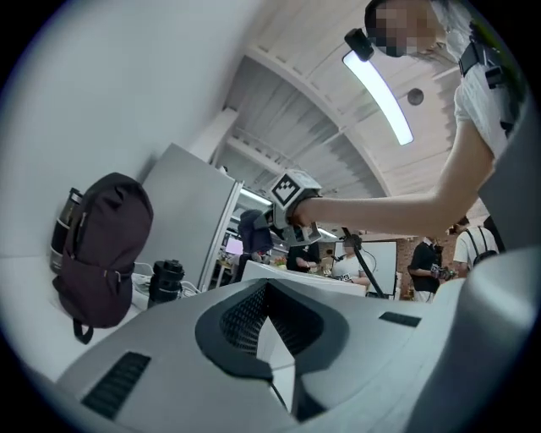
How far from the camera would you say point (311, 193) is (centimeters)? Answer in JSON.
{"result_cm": 25}
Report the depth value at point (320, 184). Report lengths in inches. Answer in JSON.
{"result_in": 113}
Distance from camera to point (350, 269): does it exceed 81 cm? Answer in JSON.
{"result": true}
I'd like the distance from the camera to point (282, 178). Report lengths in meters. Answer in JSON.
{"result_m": 0.26}
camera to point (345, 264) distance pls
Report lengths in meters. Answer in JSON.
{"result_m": 1.44}
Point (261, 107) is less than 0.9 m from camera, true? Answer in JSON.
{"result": false}
